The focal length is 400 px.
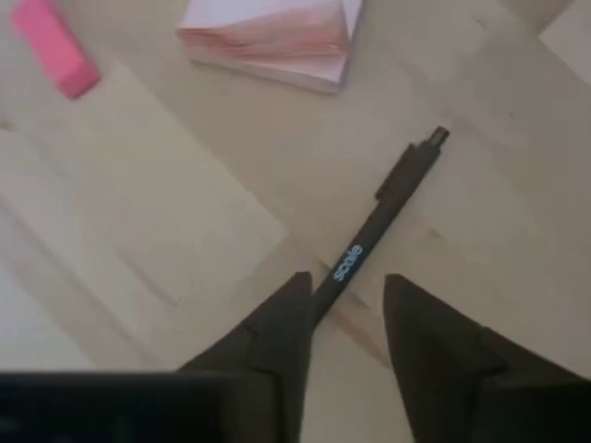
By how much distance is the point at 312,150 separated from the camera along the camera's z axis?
18.7 cm

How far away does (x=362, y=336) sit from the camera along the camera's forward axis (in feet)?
0.613

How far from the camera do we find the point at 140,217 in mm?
199

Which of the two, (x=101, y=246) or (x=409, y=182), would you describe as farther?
(x=101, y=246)

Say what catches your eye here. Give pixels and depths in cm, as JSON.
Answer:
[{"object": "black pen", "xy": [377, 224], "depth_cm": 18.1}, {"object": "pink eraser", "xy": [54, 46], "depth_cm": 19.5}]

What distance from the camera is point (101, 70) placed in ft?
0.653

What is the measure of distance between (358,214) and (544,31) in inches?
4.55

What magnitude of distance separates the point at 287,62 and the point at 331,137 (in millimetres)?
39

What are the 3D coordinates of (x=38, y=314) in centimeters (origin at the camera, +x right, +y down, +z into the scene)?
(-13.2, 4.8, 20.9)

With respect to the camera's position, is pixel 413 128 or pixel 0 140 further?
pixel 0 140

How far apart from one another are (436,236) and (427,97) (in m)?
0.064

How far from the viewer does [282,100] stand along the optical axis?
0.616ft

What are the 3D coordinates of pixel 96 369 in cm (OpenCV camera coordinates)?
(-10.1, 7.5, 20.6)

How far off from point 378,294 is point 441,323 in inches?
4.54

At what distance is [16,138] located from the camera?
0.206m

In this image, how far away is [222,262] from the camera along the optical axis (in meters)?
0.195

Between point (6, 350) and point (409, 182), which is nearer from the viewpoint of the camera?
point (409, 182)

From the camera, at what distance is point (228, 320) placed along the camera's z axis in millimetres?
195
